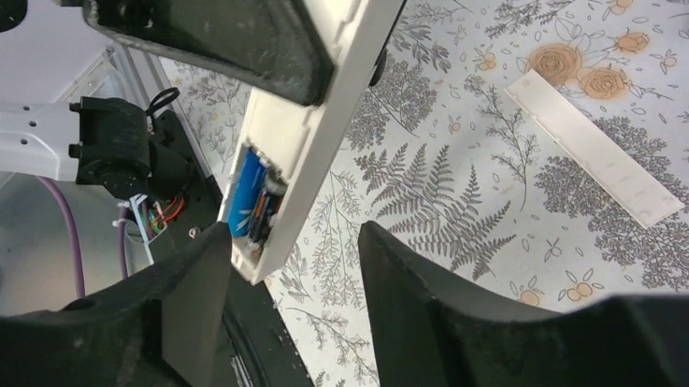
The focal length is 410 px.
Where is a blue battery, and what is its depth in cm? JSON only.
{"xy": [252, 173], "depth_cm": 14.7}
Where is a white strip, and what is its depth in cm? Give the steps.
Pixel: (626, 180)
Edge pixels: (516, 82), (665, 217)
Size in pixels = √((665 - 516)² + (217 - 82)²) = 201 px
True size ≈ 14.8 cm
Depth = focal length × true size / size in pixels = 410 × 14.8 / 201 = 30.2 cm
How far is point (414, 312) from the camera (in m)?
0.08
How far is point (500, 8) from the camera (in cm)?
37.8
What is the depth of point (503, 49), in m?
0.37
